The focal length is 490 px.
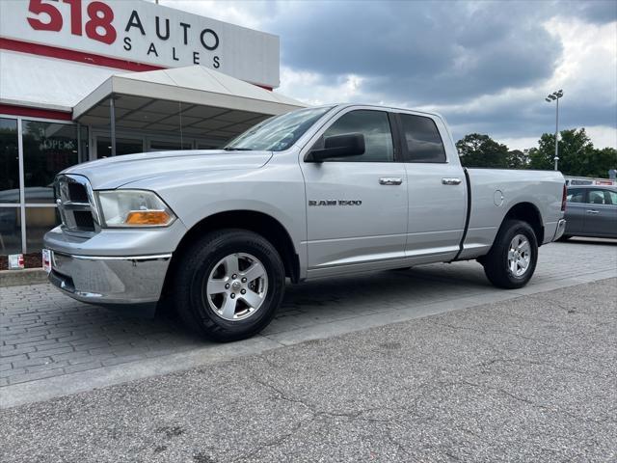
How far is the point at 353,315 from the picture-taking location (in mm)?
4797

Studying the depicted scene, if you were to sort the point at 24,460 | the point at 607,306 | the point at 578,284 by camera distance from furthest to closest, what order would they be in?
the point at 578,284 > the point at 607,306 > the point at 24,460

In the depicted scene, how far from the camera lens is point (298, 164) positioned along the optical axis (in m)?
4.14

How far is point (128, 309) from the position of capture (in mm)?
3498

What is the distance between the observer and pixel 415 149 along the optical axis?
5.11 metres

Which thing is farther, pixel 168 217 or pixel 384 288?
pixel 384 288

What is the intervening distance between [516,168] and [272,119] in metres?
3.19

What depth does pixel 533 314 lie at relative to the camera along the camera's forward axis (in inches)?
194

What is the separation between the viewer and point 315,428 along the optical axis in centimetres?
253

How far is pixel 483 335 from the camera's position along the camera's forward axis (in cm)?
420

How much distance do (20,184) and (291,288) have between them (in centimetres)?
648

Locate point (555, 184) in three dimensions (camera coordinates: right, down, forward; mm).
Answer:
(3262, -617, 6445)

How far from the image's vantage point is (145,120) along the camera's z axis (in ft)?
34.7

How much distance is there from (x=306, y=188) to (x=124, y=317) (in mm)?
2118

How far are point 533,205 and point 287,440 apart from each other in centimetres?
501

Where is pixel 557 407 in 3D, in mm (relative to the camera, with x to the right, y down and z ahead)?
(1439, 1016, 2820)

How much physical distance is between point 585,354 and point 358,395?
6.59 feet

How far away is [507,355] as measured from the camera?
3691 mm

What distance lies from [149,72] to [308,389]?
7228mm

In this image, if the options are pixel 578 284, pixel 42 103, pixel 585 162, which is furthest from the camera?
pixel 585 162

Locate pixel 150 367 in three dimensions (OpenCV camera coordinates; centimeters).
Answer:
(-109, 94, 338)

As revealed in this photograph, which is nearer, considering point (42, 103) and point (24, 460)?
point (24, 460)
